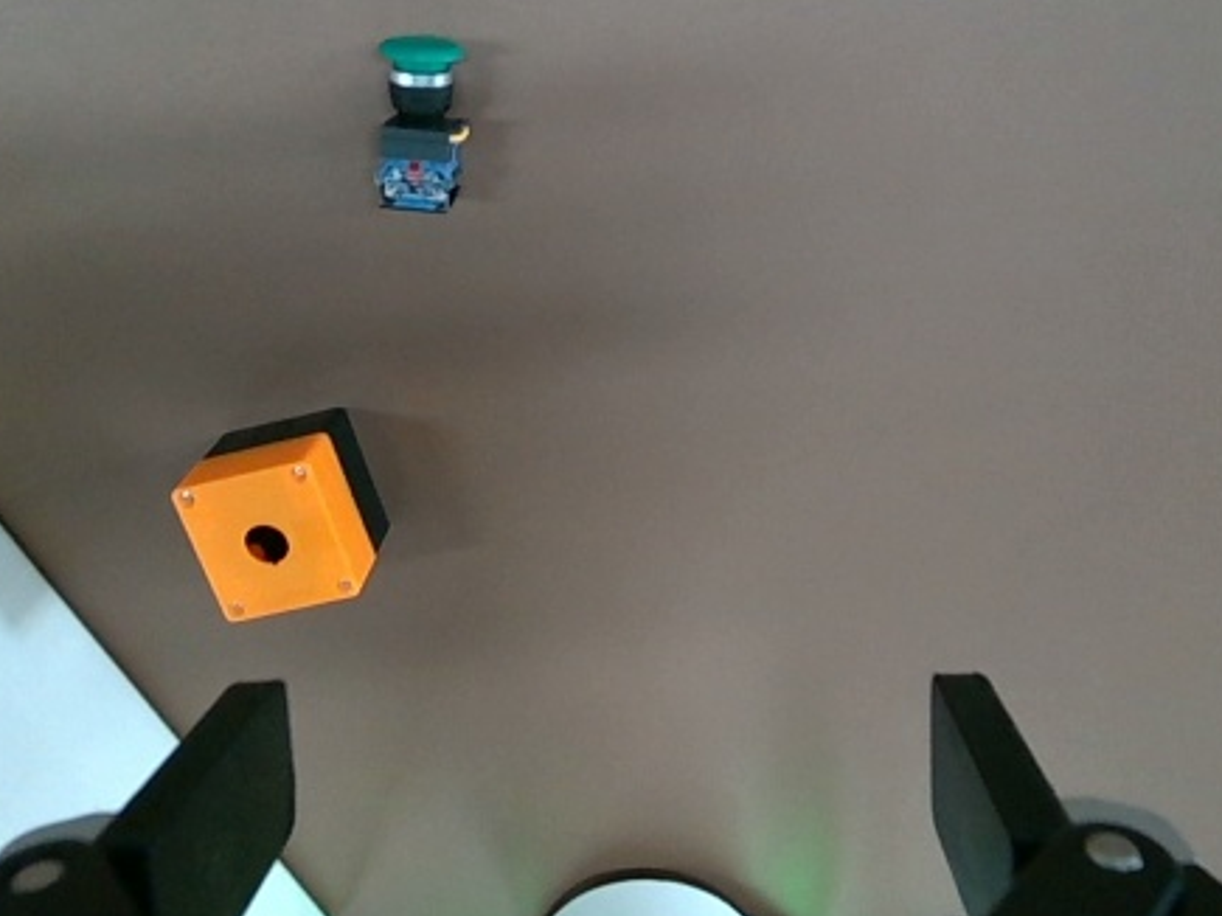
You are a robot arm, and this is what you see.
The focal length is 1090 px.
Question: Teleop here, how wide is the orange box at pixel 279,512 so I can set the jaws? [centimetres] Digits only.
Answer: 9.2

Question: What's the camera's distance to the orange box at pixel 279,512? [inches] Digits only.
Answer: 20.7

